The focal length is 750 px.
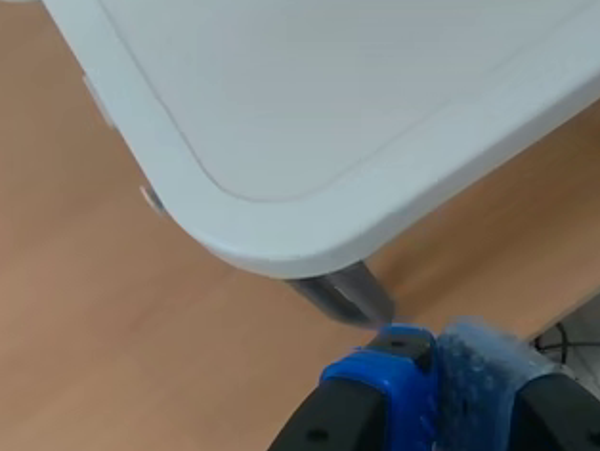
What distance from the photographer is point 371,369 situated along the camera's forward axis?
0.356ft

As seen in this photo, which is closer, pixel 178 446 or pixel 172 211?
pixel 172 211

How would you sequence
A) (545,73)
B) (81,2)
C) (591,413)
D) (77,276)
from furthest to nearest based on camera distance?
(77,276)
(81,2)
(545,73)
(591,413)

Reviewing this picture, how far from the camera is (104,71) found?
12.85 inches

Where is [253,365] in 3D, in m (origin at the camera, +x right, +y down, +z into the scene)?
(-0.032, 0.097, 0.513)

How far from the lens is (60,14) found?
0.341 m

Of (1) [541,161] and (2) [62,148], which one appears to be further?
(2) [62,148]

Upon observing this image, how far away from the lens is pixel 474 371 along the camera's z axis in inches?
4.36

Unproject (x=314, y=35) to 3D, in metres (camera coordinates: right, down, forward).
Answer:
(0.006, -0.074, 0.310)

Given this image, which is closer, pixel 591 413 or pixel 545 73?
pixel 591 413

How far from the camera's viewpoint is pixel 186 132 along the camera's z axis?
12.14 inches

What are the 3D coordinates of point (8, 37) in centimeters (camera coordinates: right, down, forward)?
(-23.5, -15.0, 65.8)

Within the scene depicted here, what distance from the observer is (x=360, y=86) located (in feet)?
0.978

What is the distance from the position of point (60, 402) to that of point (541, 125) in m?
0.406

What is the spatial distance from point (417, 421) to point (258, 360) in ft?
1.329

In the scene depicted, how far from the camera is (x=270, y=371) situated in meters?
0.508

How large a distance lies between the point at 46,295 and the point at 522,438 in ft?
1.724

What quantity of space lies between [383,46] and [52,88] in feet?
1.316

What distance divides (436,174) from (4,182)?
0.435 meters

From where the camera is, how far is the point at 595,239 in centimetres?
46.7

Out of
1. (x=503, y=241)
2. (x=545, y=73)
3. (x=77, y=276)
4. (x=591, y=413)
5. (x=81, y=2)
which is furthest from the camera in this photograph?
(x=77, y=276)

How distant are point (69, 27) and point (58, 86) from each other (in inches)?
12.09

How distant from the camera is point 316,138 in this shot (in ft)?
0.971
